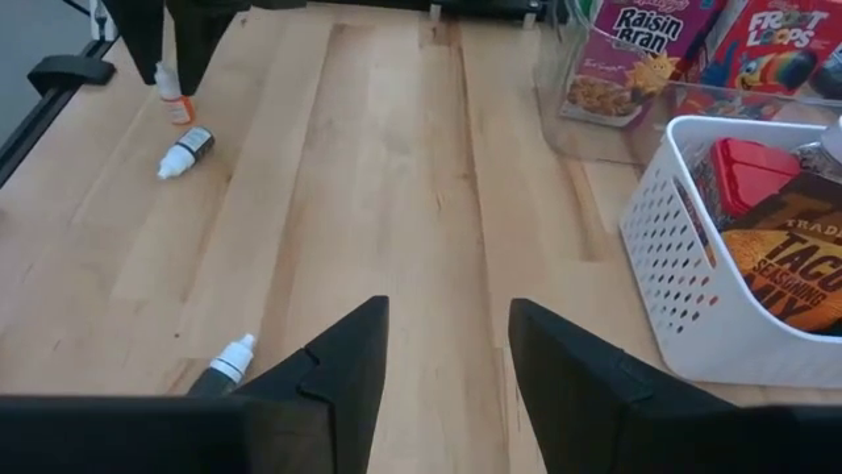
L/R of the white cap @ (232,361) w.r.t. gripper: left
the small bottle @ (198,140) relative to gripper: 17.2 cm left, 1.4 cm up and 22.1 cm forward
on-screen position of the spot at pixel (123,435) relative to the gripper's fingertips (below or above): below
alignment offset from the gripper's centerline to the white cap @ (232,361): 10.7 cm left and 8.1 cm down
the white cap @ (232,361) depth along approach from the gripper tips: 8.9 cm
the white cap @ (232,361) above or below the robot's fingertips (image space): below
